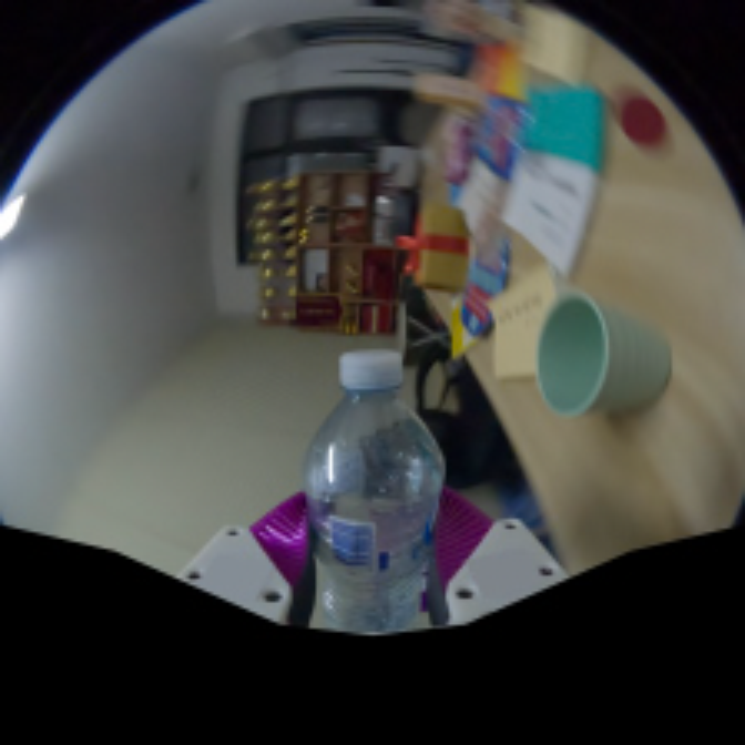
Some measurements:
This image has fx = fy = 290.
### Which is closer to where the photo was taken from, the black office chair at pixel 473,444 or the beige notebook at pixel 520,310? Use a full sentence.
Looking at the black office chair at pixel 473,444 and the beige notebook at pixel 520,310, the camera sits closer to the beige notebook.

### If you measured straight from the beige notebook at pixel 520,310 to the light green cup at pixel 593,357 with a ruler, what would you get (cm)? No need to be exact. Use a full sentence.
The distance from the beige notebook at pixel 520,310 to the light green cup at pixel 593,357 is 22 cm.

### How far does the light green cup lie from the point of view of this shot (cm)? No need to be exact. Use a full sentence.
The light green cup lies at roughly 19 cm from the camera.

